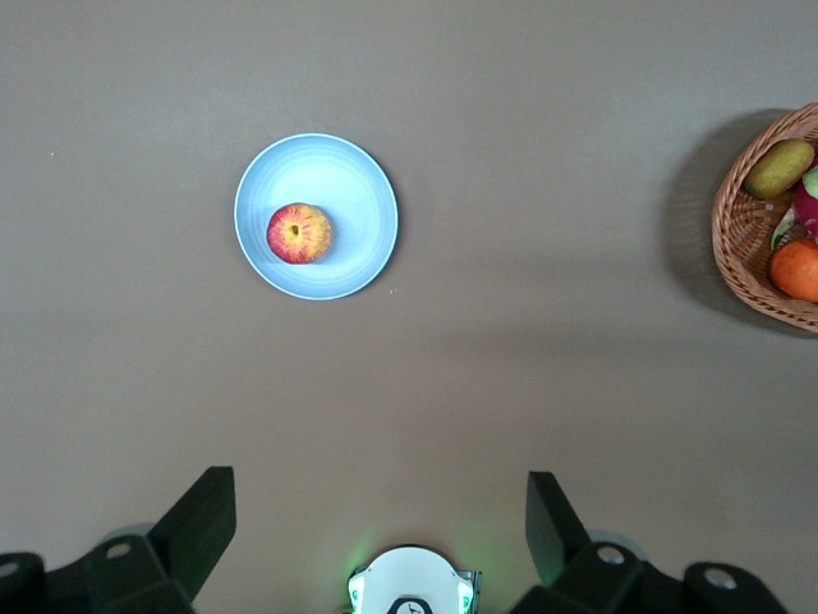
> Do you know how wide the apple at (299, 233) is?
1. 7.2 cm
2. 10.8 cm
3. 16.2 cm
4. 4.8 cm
1
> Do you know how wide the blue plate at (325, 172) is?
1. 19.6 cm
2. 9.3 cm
1
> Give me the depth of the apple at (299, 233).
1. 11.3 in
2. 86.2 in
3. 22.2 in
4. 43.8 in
3
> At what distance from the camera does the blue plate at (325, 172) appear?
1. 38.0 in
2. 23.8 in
2
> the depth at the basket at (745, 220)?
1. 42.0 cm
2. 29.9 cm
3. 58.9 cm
3
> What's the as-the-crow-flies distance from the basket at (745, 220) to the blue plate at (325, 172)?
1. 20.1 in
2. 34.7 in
1
